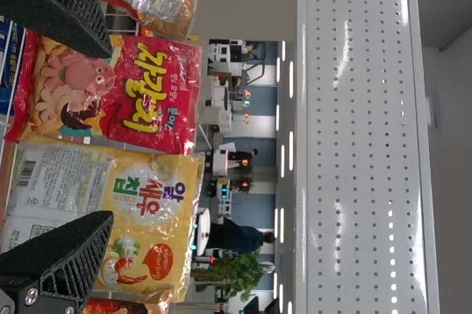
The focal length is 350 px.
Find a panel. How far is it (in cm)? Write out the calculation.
Location: (364, 145)
Opposite edges: (297, 145), (428, 144)
Apparent span = √((428 − 297)² + (145 − 144)²) = 131 px
Real span ≈ 18.7 cm
Depth = focal length × real span / apparent span = 350 × 18.7 / 131 = 50.0 cm
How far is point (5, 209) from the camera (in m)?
0.38
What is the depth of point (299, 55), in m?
0.51
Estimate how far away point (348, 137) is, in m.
0.49
